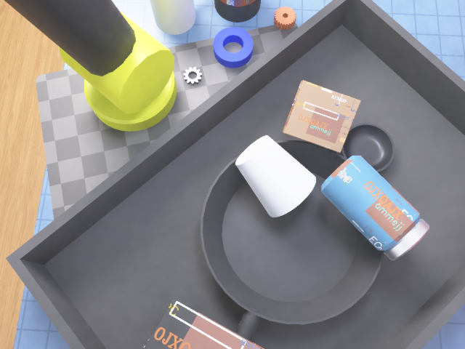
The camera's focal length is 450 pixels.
[request] The jar seen at [375, 207] nearer to the lens than the gear seen at [195, 79]?
[1] No [2] Yes
[reply] [2] Yes
[request] Distance, the jar seen at [375, 207] to the gear seen at [195, 79]?
[1] 33.2 cm [2] 17.0 cm
[reply] [1] 33.2 cm
[request] How far is the pan seen at [287, 249] from the surface at [286, 273]?
[1] 0.8 cm [2] 3.1 cm [3] 1.3 cm [4] 2.0 cm
[reply] [2] 3.1 cm
[request] Say the depth of the pan seen at [287, 249].
[1] 60.9 cm [2] 30.1 cm [3] 123.4 cm
[reply] [1] 60.9 cm
